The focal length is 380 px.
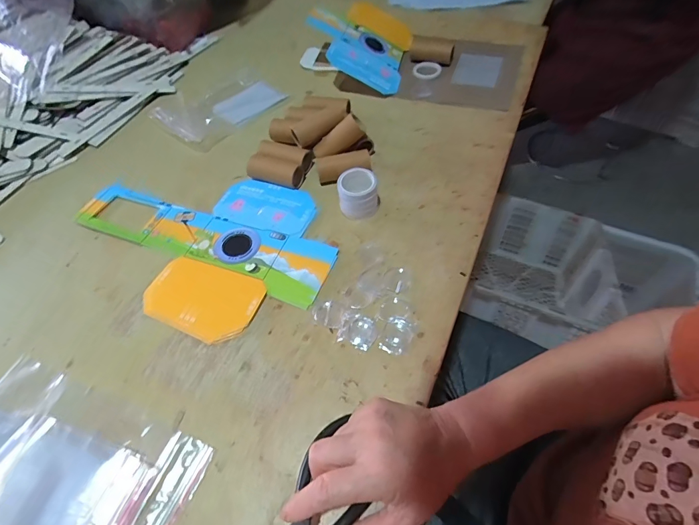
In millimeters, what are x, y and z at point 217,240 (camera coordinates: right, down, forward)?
(-161, -27, 465)

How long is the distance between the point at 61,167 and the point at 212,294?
0.367 metres

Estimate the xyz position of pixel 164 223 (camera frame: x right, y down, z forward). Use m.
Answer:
(-0.241, -0.051, 0.495)

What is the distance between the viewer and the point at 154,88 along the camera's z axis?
0.671 m

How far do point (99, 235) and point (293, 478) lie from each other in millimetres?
390

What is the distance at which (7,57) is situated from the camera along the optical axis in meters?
0.596

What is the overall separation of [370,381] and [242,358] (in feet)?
0.435

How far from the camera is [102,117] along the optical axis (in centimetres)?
62.6

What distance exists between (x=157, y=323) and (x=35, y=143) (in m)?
0.407

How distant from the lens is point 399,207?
491 millimetres

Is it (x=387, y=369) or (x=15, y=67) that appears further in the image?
(x=15, y=67)

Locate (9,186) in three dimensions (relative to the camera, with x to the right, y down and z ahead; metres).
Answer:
(-0.493, -0.110, 0.550)

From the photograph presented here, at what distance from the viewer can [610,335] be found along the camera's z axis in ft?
1.129

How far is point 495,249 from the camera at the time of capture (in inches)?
43.59

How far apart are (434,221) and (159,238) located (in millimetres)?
348

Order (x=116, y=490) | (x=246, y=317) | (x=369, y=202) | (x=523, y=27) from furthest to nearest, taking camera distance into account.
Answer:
(x=523, y=27) → (x=369, y=202) → (x=246, y=317) → (x=116, y=490)

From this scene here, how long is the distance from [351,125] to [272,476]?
411mm

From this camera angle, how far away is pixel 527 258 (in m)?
1.078

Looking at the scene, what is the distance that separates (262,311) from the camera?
0.415 m

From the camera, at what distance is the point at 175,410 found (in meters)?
0.360

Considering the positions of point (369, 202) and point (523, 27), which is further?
point (523, 27)

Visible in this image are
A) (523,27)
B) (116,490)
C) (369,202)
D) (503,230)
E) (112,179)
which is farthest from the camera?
(503,230)

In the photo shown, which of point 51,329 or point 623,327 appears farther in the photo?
point 51,329
